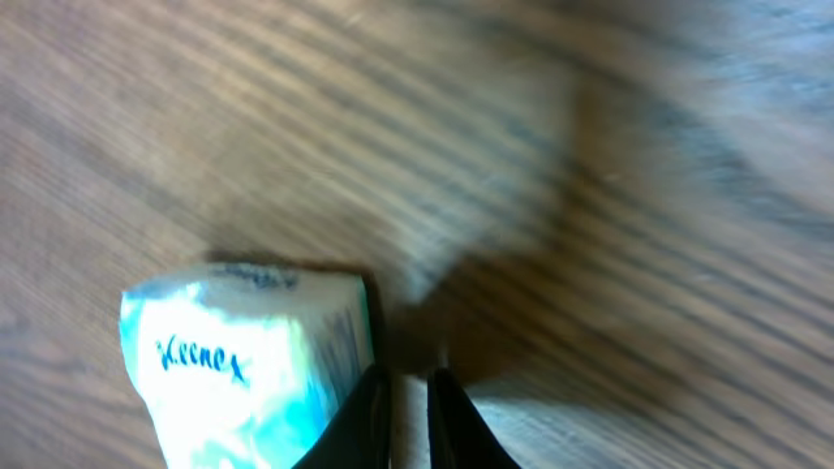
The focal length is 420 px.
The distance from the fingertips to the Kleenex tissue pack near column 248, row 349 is 36 mm.
